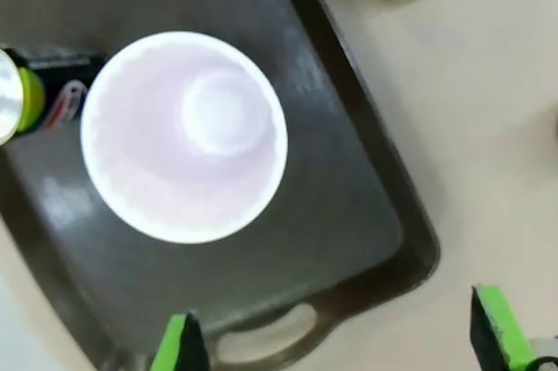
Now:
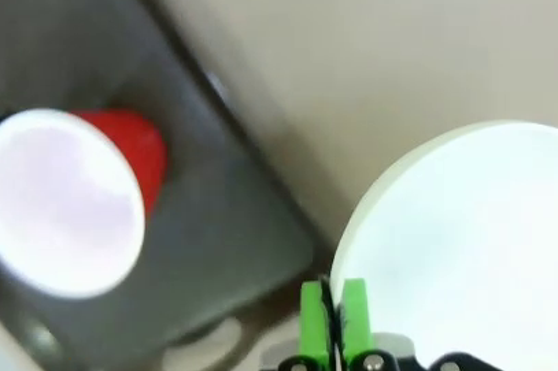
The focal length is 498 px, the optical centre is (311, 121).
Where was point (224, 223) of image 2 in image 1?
[318, 199]
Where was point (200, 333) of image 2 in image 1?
[267, 318]
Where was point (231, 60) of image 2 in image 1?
[353, 31]
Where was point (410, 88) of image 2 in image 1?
[519, 82]
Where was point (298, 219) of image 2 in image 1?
[395, 202]
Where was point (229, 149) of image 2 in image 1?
[338, 121]
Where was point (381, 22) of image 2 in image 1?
[500, 16]
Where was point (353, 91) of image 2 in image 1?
[467, 78]
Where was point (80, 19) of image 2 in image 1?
out of view
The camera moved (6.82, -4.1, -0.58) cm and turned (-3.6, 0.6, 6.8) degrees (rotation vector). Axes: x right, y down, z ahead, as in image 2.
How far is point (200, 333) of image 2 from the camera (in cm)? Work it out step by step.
In image 1: (267, 318)
Lens distortion: too large to triangulate
Depth ≈ 36.4 cm
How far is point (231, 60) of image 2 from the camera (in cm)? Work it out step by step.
In image 1: (353, 31)
Lens distortion: small
With the camera's turn undone = (353, 31) rotated by (3.6, -0.6, -6.8) degrees = (335, -6)
Disparity in x = 335 − 231 = 104 px
Pixels from centre = 335 − 311 = 24 px
Depth = (focal length × move right − pixels from centre × move ahead) / disparity = (498 × 6.82 − 24 × (-0.58)) / 104 = (3396.36 − (-13.92)) / 104 = 3410.28 / 104 = 32.8 cm
